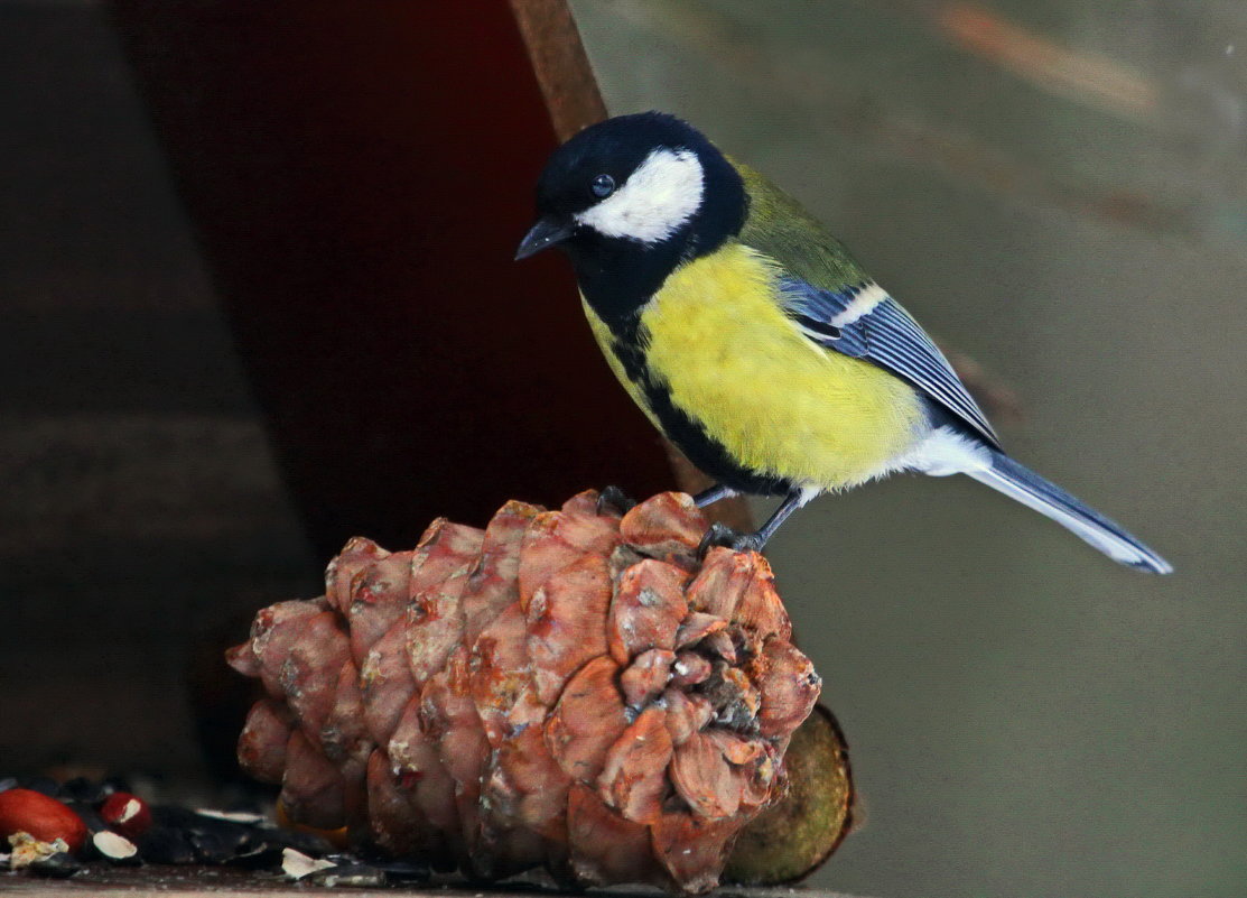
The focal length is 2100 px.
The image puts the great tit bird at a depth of 365 mm.
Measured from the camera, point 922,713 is 540 mm away.
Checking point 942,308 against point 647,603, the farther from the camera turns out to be point 942,308.
